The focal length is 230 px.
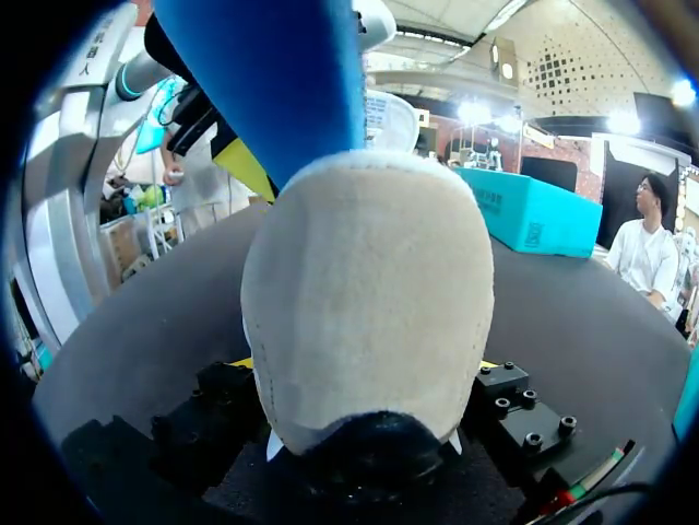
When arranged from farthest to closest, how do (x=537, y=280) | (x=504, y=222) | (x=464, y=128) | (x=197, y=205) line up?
(x=464, y=128) > (x=197, y=205) > (x=504, y=222) > (x=537, y=280)

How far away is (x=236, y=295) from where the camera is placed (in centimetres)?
20.8

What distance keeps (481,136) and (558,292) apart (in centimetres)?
663.4

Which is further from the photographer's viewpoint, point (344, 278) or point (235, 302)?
point (235, 302)

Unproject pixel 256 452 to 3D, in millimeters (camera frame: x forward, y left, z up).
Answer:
(77, 53, -90)

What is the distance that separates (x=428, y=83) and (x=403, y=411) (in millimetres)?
7323

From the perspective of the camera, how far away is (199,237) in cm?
37.3

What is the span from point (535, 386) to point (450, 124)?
696.4cm

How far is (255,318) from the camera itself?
5.1 cm

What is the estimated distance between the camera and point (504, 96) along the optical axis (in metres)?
4.040

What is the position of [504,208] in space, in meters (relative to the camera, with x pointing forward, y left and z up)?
(0.391, -0.280, 0.122)

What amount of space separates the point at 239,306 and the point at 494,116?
275.43 inches

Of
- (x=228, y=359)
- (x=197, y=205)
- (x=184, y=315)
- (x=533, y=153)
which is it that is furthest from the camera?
(x=533, y=153)

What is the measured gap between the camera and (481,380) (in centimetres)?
7.2

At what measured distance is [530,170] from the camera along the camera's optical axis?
14.141 feet

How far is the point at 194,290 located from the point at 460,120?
7031 millimetres

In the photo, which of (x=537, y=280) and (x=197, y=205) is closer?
(x=537, y=280)

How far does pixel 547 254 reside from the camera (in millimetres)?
363

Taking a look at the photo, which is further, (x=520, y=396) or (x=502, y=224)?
(x=502, y=224)

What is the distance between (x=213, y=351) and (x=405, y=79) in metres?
7.309

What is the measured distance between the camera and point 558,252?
1.185ft

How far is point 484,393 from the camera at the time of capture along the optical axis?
6.5 cm

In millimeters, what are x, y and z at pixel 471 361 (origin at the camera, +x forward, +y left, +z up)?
(53, -28, -25)
